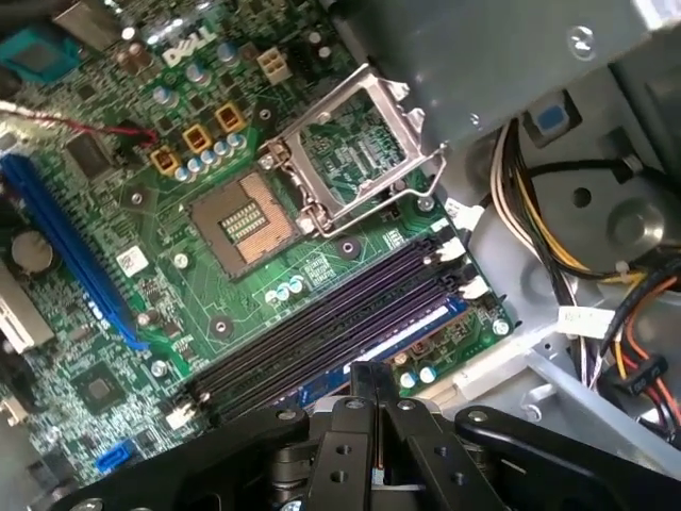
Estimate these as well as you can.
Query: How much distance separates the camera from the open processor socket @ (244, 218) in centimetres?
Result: Roughly 20.3 cm.
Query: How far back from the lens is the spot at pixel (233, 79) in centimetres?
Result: Roughly 19.7 cm.
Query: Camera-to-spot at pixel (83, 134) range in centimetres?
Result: Roughly 19.8 cm.
